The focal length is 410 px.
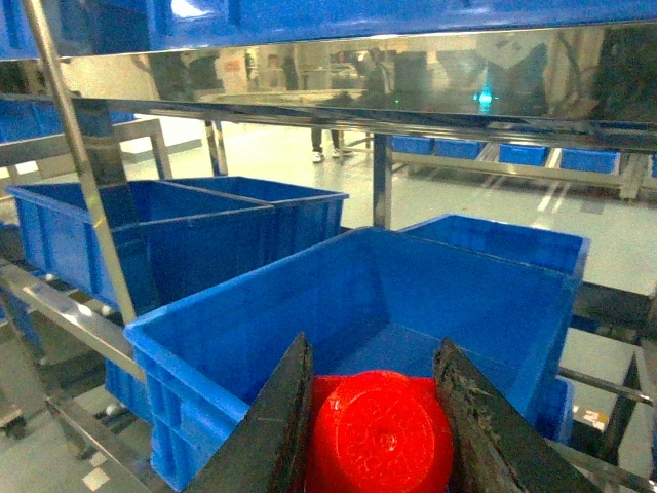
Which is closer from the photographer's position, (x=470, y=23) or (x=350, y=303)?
(x=470, y=23)

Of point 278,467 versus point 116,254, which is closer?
point 278,467

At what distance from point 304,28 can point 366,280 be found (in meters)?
0.47

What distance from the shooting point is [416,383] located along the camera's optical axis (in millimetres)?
85

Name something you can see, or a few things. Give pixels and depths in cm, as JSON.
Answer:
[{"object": "blue crate", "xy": [339, 309], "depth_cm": 67.8}, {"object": "red block", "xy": [380, 437], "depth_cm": 7.4}]

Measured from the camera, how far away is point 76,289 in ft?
2.94

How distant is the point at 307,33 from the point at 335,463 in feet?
0.98

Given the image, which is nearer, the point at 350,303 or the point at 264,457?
the point at 264,457

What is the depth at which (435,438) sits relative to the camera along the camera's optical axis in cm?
7.4

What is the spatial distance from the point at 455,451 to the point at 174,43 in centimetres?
41.8

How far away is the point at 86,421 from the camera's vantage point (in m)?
1.04

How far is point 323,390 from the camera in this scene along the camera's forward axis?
0.279 ft

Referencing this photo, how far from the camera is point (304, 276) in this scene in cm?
57.6

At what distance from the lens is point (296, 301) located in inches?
22.48

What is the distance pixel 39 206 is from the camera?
2.676 feet

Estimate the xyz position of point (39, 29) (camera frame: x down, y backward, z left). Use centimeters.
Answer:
(-22.6, -40.7, 29.1)

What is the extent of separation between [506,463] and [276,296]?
1.576 ft

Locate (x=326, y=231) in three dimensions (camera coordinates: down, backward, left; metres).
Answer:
(-0.072, -1.185, 0.020)
